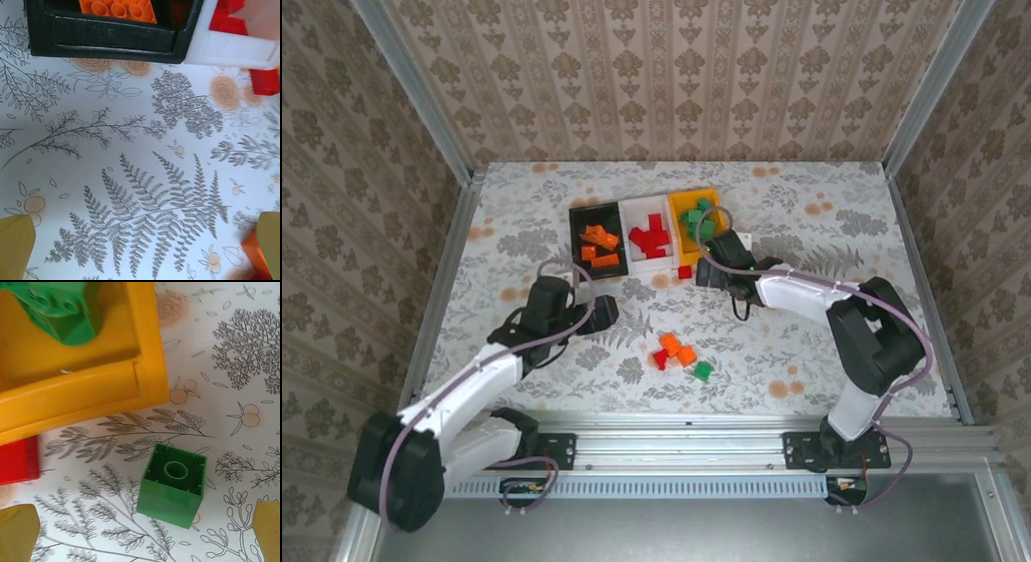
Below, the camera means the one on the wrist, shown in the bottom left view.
does the single green brick at column 172, row 485 fall within 2.9 inches of gripper tips
Return JSON.
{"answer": true}
